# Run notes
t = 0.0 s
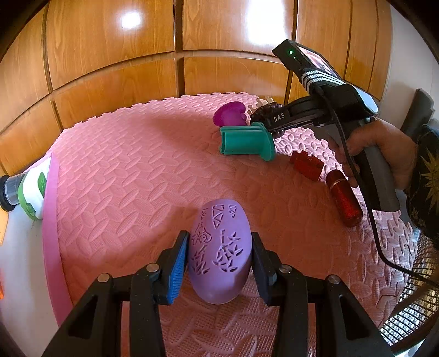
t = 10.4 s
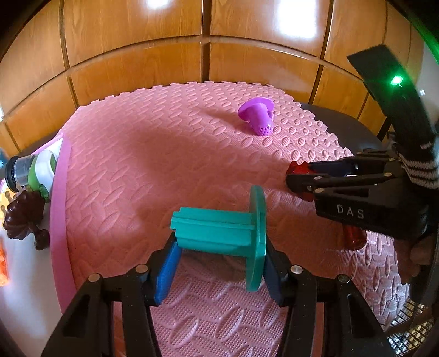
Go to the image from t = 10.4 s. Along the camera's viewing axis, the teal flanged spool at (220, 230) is 3.8 inches out.
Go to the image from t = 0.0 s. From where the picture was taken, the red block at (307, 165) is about 7.2 inches away.
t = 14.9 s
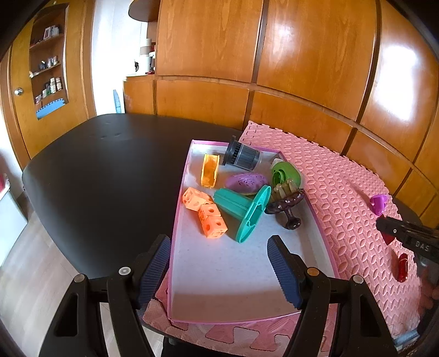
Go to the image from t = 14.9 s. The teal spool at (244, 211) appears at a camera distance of 7.5 inches.
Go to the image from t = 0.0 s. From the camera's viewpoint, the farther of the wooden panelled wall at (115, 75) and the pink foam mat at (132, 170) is the wooden panelled wall.
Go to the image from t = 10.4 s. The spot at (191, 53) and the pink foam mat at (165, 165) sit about 13.6 inches from each other.
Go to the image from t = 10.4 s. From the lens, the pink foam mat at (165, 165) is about 7.0 inches away.
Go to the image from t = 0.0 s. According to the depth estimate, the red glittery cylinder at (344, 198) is 5.5 inches from the camera.
